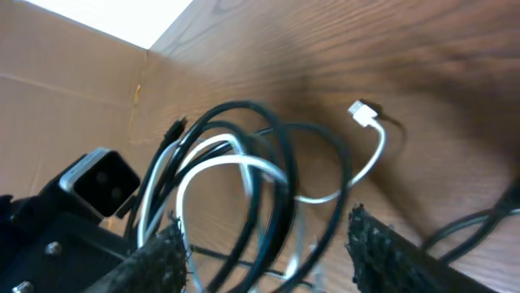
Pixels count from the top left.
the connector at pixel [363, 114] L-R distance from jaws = Right: 87 millimetres.
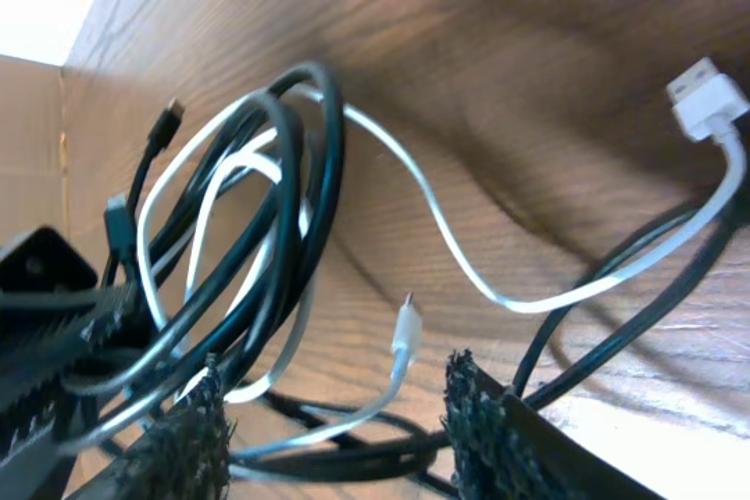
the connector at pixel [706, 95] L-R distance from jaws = Right: 114 millimetres.
